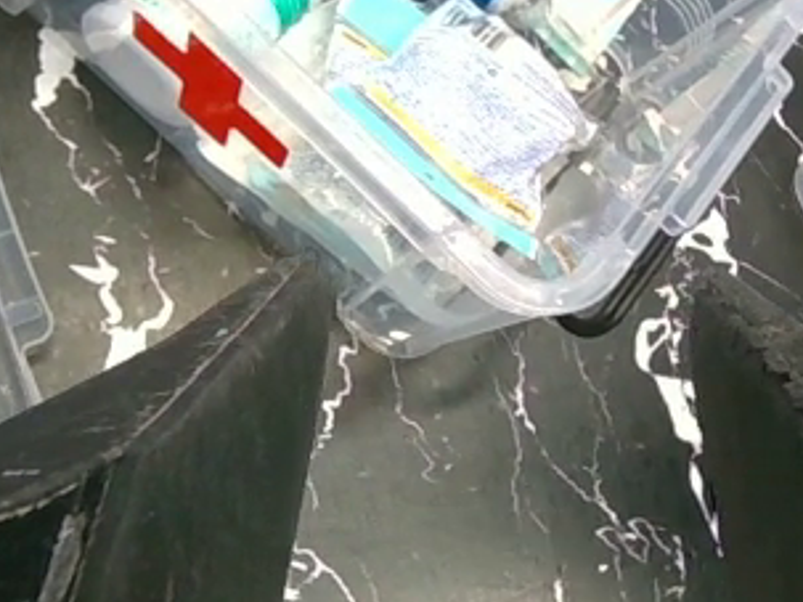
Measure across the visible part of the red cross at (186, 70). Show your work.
Physical size ≈ 5.6 cm
Edge pixels: (135, 19), (281, 165)
Apparent size = √((281 − 135)² + (165 − 19)²) = 206 px
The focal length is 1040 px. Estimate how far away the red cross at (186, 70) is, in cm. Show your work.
Depth = focal length × physical size / apparent size = 1040 × 5.6 / 206 = 28.3 cm
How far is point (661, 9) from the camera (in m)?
0.369
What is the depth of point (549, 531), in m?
0.354
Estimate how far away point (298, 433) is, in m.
0.134
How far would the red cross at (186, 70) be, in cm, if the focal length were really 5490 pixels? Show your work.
Depth = focal length × physical size / apparent size = 5490 × 5.6 / 206 = 149.2 cm
